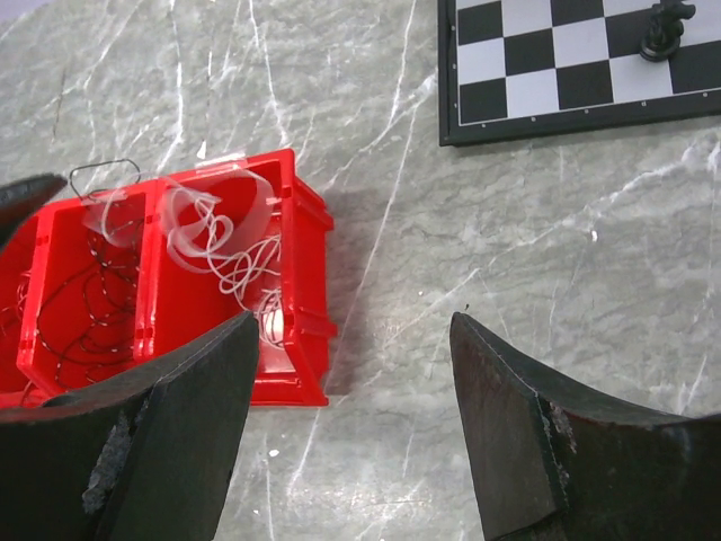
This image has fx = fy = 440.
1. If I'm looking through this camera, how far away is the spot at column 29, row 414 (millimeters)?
I'd estimate 58mm.
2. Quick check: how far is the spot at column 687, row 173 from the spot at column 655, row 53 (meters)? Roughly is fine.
It comes to 0.08m.
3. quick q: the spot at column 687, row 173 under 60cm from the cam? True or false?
True
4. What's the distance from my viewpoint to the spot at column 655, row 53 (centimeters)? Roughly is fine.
Roughly 30cm from the viewpoint.
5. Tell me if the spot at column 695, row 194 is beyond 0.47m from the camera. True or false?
False
